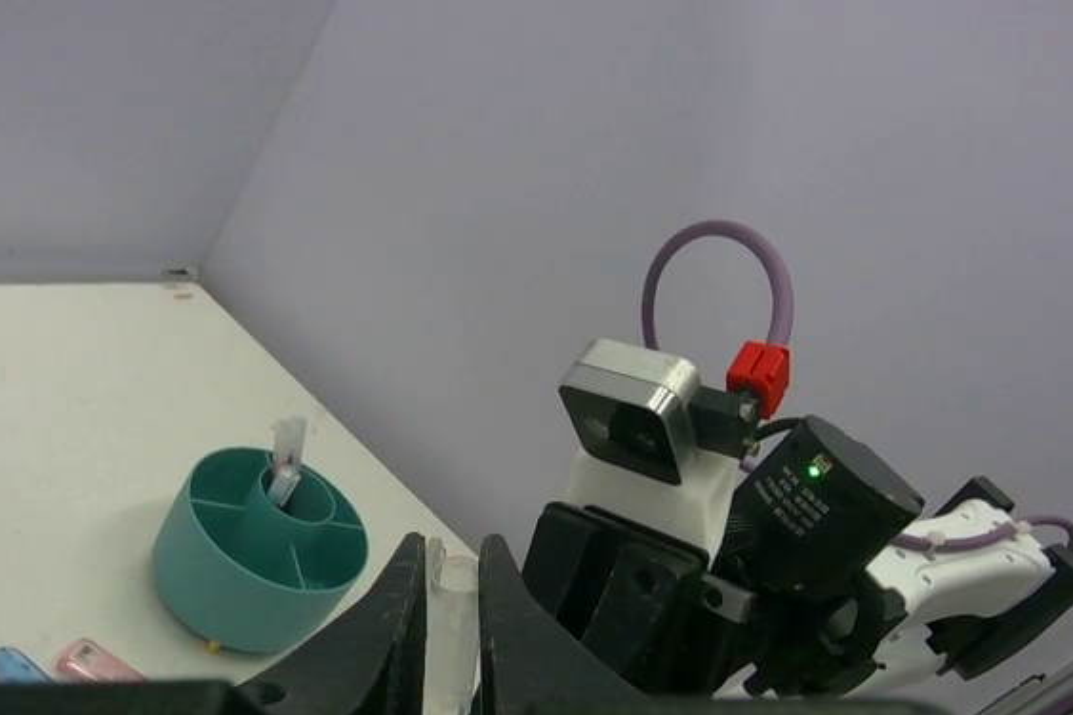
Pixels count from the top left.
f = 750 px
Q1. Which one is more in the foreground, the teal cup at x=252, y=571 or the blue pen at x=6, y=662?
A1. The blue pen.

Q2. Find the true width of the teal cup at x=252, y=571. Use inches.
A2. Around 5.3in.

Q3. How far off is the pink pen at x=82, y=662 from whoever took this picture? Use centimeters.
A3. Around 47.4cm.

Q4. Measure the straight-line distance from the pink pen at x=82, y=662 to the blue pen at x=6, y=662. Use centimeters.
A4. Around 4.3cm.

